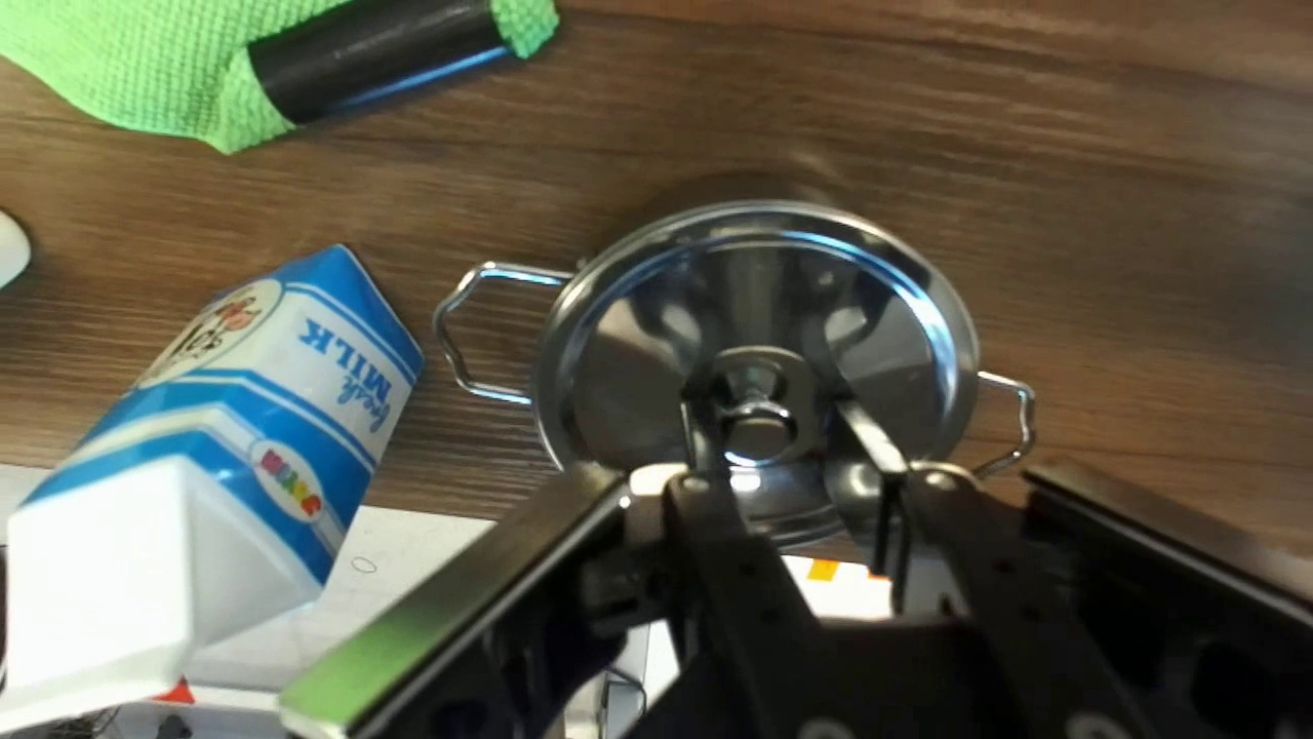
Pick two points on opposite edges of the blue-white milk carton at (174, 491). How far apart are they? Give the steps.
Physical span ≈ 5.4 cm
Edges: (100, 421), (298, 607)
Apparent span = √((298 − 100)² + (607 − 421)²) = 272 px
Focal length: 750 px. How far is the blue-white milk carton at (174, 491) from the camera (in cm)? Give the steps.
Distance from the camera = focal length × physical span ÷ apparent span = 750 × 5.4 ÷ 272 = 14.9 cm
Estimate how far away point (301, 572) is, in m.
0.142
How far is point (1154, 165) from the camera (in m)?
0.178
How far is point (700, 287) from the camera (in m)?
0.162
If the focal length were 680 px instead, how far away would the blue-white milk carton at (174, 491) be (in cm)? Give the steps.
Distance from the camera = focal length × physical span ÷ apparent span = 680 × 5.4 ÷ 272 = 13.5 cm
